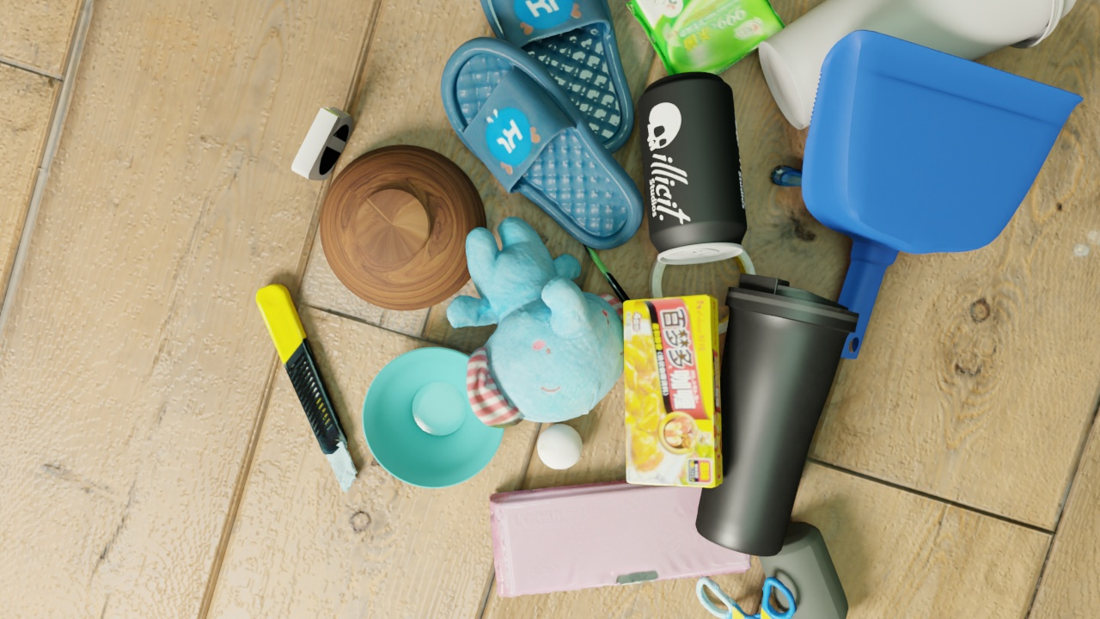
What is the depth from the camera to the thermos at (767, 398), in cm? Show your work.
Opposite edges: (798, 288), (714, 543)
Actual size across the view ~ 22.4 cm
Size in pixels = sqrt((798 - 714)**2 + (543 - 288)**2) = 268 px
Focal length ~ 790 px
Depth = focal length * actual size / size in pixels = 790 * 22.4 / 268 = 66.0 cm
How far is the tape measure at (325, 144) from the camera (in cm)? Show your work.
Opposite edges: (341, 110), (306, 178)
Actual size across the view ~ 6.5 cm
Size in pixels = sqrt((341 - 306)**2 + (178 - 110)**2) = 76 px
Depth = focal length * actual size / size in pixels = 790 * 6.5 / 76 = 67.6 cm
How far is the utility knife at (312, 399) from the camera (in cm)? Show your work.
Opposite edges: (265, 286), (350, 487)
Actual size across the view ~ 19.5 cm
Size in pixels = sqrt((350 - 265)**2 + (487 - 286)**2) = 218 px
Depth = focal length * actual size / size in pixels = 790 * 19.5 / 218 = 70.7 cm
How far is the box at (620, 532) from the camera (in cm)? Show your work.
Opposite edges: (496, 583), (750, 557)
Actual size across the view ~ 23.2 cm
Size in pixels = sqrt((750 - 496)**2 + (583 - 557)**2) = 255 px
Depth = focal length * actual size / size in pixels = 790 * 23.2 / 255 = 71.9 cm
